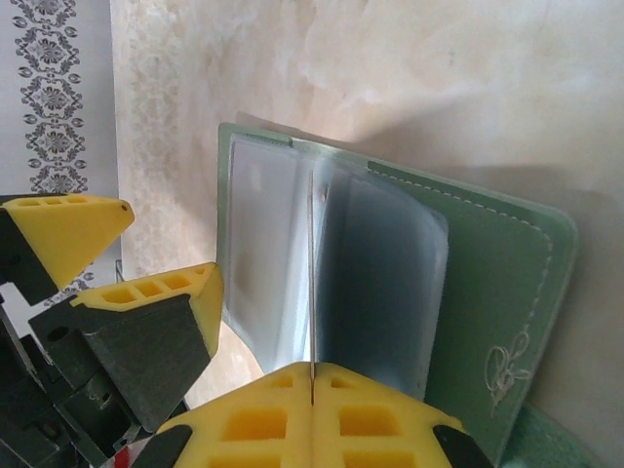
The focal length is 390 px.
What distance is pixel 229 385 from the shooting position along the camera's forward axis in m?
0.23

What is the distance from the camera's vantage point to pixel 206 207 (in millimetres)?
238

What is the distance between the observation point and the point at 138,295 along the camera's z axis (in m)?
0.14

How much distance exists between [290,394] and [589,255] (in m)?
0.06

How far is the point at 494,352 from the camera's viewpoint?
3.25 inches

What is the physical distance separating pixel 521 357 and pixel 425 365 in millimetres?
21

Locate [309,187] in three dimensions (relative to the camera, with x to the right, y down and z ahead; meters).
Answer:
(-0.001, -0.016, 0.122)

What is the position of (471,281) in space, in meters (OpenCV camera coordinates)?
(0.036, 0.010, 0.086)

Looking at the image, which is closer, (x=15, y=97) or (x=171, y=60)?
(x=171, y=60)

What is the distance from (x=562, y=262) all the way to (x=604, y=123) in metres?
0.03

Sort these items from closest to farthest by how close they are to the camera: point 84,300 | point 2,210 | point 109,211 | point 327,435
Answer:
point 327,435 < point 84,300 < point 2,210 < point 109,211

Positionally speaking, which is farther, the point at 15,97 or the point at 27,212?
the point at 15,97

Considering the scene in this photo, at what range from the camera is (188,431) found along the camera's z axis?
6.2 cm

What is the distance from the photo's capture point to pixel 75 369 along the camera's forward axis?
12.2 cm

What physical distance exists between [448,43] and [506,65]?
1.7 centimetres

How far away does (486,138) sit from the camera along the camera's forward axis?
83 mm

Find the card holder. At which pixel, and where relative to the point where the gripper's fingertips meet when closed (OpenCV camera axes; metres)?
(488, 283), offset (0.038, -0.026, -0.010)

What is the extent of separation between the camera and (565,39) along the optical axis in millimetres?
69
